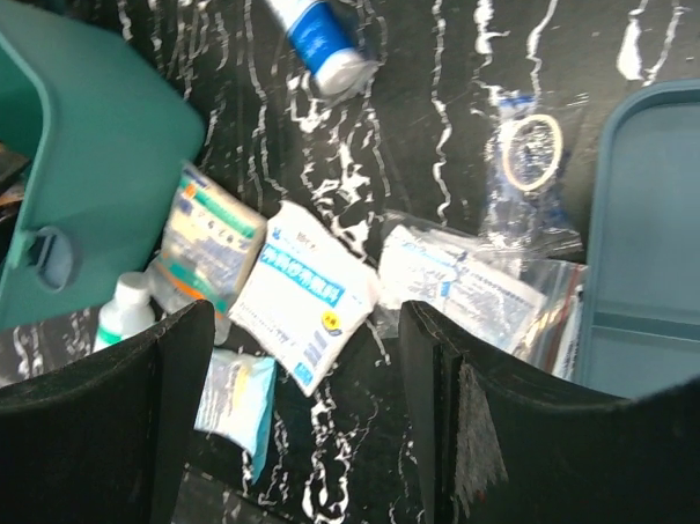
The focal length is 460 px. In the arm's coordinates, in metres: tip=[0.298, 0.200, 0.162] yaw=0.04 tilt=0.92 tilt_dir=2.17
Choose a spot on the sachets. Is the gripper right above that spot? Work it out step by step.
Sachets: pixel (307, 294)
Spot straight below the gripper: (442, 262)
Gap right in the picture ~ -0.089 m
Gap up in the picture ~ -0.029 m
Picture right, in the arm's axes = (cos(yaw), sin(yaw)) = (cos(0.04), sin(0.04)) = (0.999, 0.040)
Picture up, in the arm's axes = (-sin(yaw), cos(yaw)) = (-0.040, 0.999)
Move = gap right * picture right + gap up * picture up = -0.089 * (0.999, 0.040) + (-0.029) * (-0.040, 0.999) = (-0.088, -0.033) m
Goal = tip + move = (0.298, 0.200) + (-0.088, -0.033) = (0.210, 0.167) m
Distance to move = sqrt((-0.088)**2 + (-0.033)**2) = 0.094 m
Lined up (within 0.02 m)? 0.094 >= 0.02, so no
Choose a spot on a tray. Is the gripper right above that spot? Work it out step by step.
Tray: pixel (642, 242)
Spot straight below the gripper: (442, 262)
Gap right in the picture ~ 0.094 m
Gap up in the picture ~ 0.015 m
Picture right, in the arm's axes = (cos(yaw), sin(yaw)) = (cos(0.04), sin(0.04)) = (0.999, 0.040)
Picture up, in the arm's axes = (-sin(yaw), cos(yaw)) = (-0.040, 0.999)
Move = gap right * picture right + gap up * picture up = 0.094 * (0.999, 0.040) + 0.015 * (-0.040, 0.999) = (0.093, 0.019) m
Goal = tip + move = (0.298, 0.200) + (0.093, 0.019) = (0.391, 0.219) m
Distance to move = sqrt(0.093**2 + 0.019**2) = 0.095 m
Lined up (within 0.02 m)? 0.095 >= 0.02, so no
